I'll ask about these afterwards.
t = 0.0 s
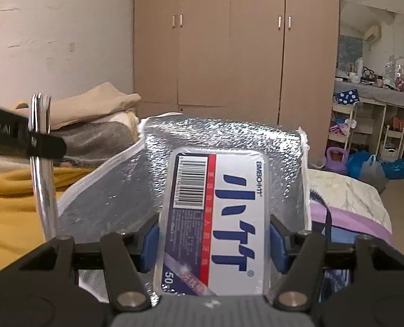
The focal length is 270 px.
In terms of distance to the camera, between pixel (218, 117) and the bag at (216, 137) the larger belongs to pixel (218, 117).
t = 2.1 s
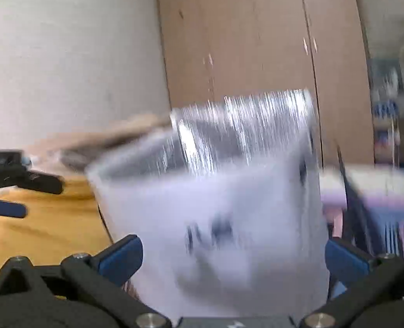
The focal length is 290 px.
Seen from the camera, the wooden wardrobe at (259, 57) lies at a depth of two hundred three centimetres.
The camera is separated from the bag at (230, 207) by twenty-six centimetres.
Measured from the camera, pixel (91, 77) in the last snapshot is one hundred sixty-one centimetres away.
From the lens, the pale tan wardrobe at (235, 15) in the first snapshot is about one hundred seventy-eight centimetres away.
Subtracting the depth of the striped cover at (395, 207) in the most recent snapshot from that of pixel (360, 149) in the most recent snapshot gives one hundred thirty-two centimetres.
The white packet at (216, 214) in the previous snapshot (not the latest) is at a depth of twelve centimetres.
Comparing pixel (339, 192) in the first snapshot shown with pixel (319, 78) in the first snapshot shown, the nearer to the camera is pixel (339, 192) in the first snapshot shown.
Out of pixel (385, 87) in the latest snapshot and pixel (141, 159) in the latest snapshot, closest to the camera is pixel (141, 159) in the latest snapshot.
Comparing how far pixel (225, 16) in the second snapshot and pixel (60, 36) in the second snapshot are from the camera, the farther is pixel (225, 16) in the second snapshot.
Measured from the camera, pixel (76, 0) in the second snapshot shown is one hundred forty-four centimetres away.
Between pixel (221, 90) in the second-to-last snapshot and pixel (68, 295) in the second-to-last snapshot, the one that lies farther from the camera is pixel (221, 90) in the second-to-last snapshot.
